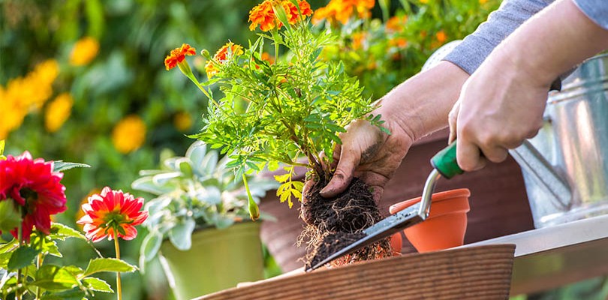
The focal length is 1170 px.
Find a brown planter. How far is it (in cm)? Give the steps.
Position in the image: (409, 182)
Edge pixels: (263, 225), (524, 187)
Span in the image = √((524 − 263)² + (225 − 187)²) = 264 px
True span ≈ 42.4 cm
Depth = focal length × true span ÷ span in the image = 1170 × 42.4 ÷ 264 = 187.9 cm
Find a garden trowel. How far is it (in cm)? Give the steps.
Position in the image: (407, 214)
Edge pixels: (306, 270), (456, 163)
Span in the image = √((456 − 306)² + (270 − 163)²) = 184 px
True span ≈ 20.9 cm
Depth = focal length × true span ÷ span in the image = 1170 × 20.9 ÷ 184 = 132.9 cm
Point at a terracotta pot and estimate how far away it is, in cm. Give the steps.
Position in the image: (439, 221)
Edge pixels: (397, 246), (470, 195)
Span in the image = √((470 − 397)² + (246 − 195)²) = 89 px
True span ≈ 11.8 cm
Depth = focal length × true span ÷ span in the image = 1170 × 11.8 ÷ 89 = 155.1 cm
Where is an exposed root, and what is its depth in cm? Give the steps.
Position in the image: (340, 224)
Edge pixels: (306, 223), (389, 238)
Span in the image = √((389 − 306)² + (238 − 223)²) = 84 px
True span ≈ 10.7 cm
Depth = focal length × true span ÷ span in the image = 1170 × 10.7 ÷ 84 = 149.0 cm
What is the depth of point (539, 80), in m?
1.286
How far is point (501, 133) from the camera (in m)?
1.294
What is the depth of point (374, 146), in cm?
152.4
